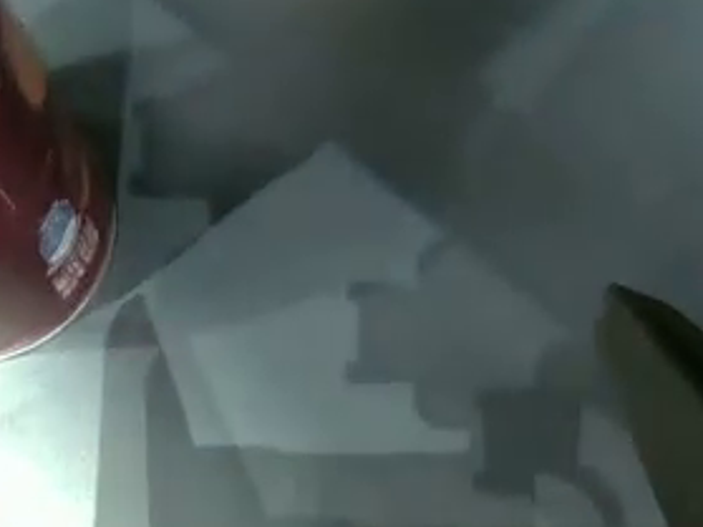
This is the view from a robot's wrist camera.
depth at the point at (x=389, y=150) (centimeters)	22.4
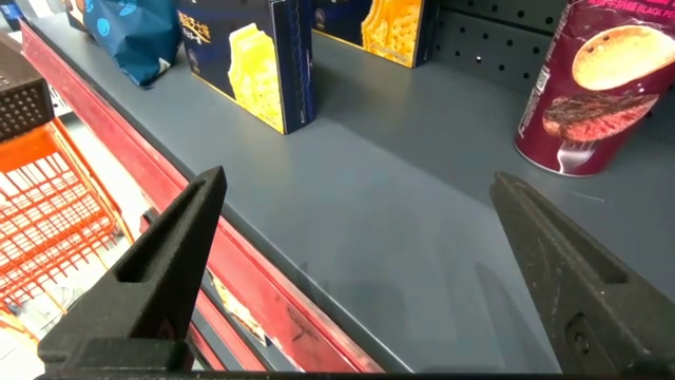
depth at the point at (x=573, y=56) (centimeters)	22.7
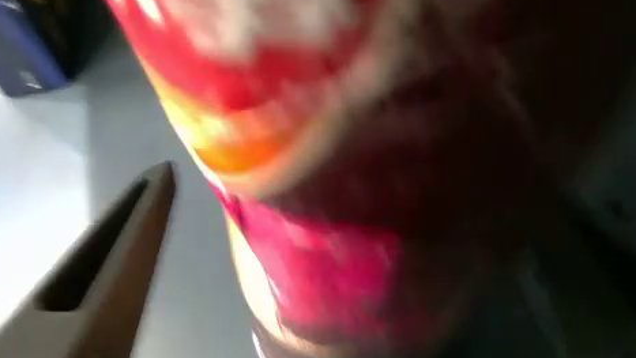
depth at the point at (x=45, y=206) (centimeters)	22.1
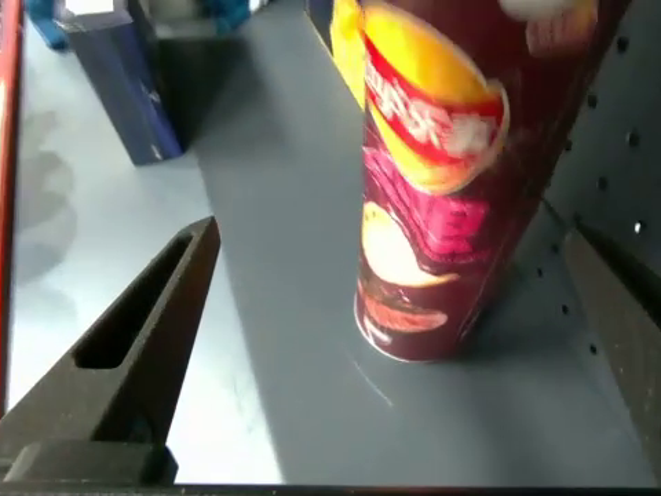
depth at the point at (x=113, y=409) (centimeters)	7.2
